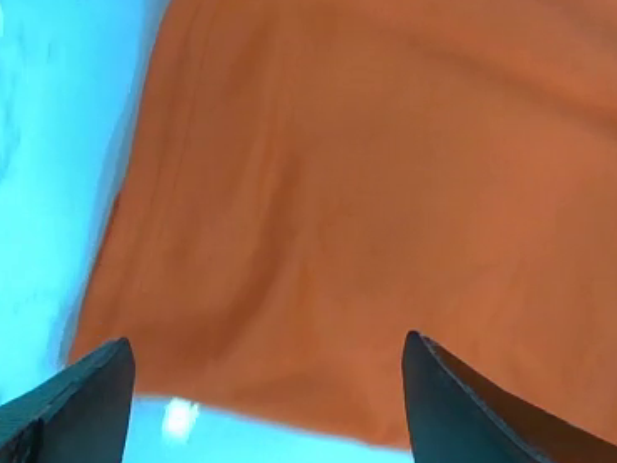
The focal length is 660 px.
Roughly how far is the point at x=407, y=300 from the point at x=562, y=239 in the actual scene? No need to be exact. Around 8 cm
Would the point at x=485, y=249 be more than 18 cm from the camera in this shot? Yep
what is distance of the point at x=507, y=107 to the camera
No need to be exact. Around 27 cm
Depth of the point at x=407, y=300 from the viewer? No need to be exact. Around 28 cm
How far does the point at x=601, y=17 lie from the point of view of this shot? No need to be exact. Around 27 cm
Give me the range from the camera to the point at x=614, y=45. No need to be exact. Around 27 cm
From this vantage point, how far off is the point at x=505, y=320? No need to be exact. Around 30 cm
